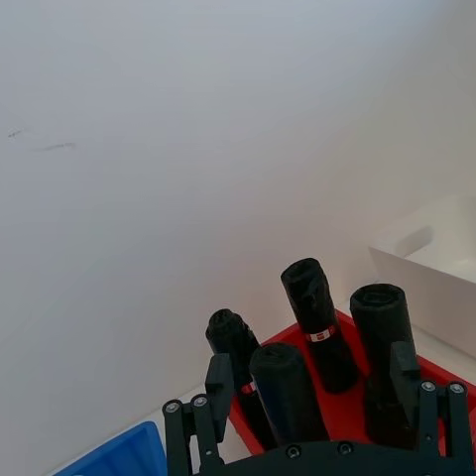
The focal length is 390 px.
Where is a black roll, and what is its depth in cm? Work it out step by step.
Pixel: (279, 371)
Opposite edges: (262, 404), (313, 386)
Size in the image = sqrt((313 - 262)**2 + (404 - 386)**2) = 54 px
Physical size ~ 3.9 cm
Depth = focal length * physical size / size in the image = 390 * 3.9 / 54 = 28.2 cm
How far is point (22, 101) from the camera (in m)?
0.396
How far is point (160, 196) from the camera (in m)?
0.474
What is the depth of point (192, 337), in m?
0.521
